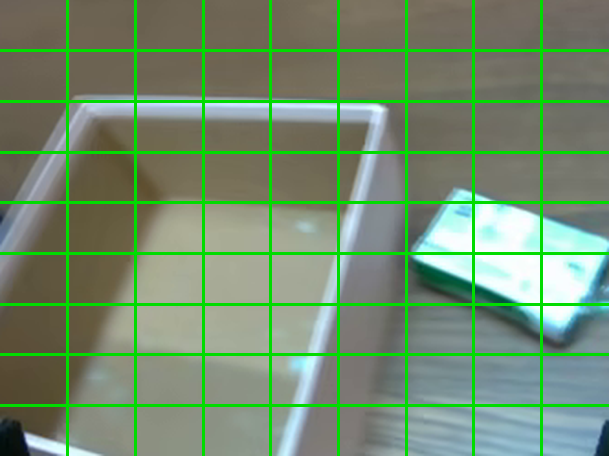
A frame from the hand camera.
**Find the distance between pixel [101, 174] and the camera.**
36.9 centimeters

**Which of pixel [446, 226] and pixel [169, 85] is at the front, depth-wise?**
Pixel [446, 226]

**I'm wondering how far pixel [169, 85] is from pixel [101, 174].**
16.5 centimeters

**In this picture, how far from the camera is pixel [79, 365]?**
37.0 centimeters

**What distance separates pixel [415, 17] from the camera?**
46.9 centimeters

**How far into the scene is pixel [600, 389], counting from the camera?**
29.1 centimeters

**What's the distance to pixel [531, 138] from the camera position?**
37.9 centimeters

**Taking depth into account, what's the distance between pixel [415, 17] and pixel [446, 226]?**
21.6 centimeters

